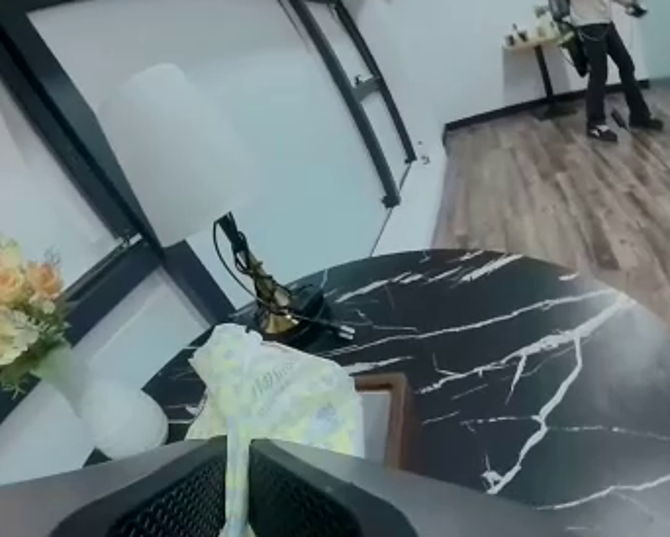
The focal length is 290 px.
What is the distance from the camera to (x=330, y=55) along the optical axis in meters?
1.699

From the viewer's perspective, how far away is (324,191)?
58.56 inches

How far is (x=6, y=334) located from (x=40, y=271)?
0.230ft

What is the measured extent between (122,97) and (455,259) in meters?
0.445

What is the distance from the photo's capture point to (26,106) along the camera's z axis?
1.325ft

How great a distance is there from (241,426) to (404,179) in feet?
8.698

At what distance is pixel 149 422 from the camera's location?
0.305 m

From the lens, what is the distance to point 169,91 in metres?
0.245

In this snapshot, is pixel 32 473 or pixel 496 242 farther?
pixel 496 242

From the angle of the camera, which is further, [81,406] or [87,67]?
[87,67]

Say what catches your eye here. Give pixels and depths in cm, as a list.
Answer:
- white vase [104,412]: 26.1 cm

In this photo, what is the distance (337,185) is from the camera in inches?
63.77

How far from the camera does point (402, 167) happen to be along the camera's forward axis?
8.572ft

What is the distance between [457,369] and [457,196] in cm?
204.2

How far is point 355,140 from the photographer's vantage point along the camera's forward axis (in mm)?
1905

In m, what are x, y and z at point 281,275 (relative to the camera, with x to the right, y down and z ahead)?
(-0.206, 0.026, 1.140)

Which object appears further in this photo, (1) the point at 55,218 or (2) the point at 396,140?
(2) the point at 396,140

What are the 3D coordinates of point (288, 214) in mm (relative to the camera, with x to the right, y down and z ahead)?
(-185, -228, 1230)
